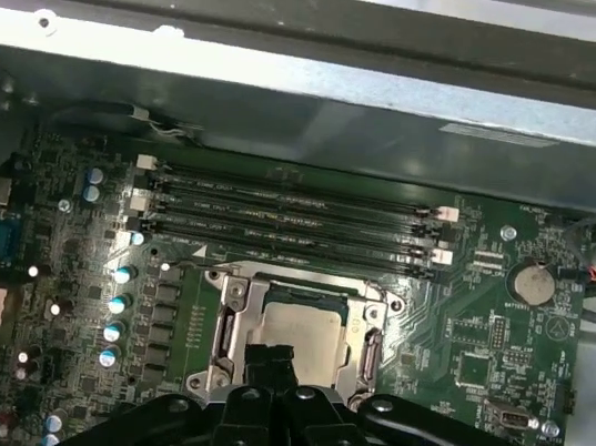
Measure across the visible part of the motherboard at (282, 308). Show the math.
Actual size ≈ 28.3 cm
Edge pixels: (4, 292), (578, 325)
Apparent size = sqrt((578 - 4)^2 + (325 - 292)^2) = 575 px
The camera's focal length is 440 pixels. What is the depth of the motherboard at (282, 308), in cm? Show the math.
Distance from the camera = focal length * actual size / apparent size = 440 * 28.3 / 575 = 21.7 cm
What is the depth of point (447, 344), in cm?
22.3
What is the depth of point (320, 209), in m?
0.23
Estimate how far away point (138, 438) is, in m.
0.09
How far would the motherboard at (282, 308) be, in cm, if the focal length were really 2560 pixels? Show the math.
Distance from the camera = focal length * actual size / apparent size = 2560 * 28.3 / 575 = 126.0 cm
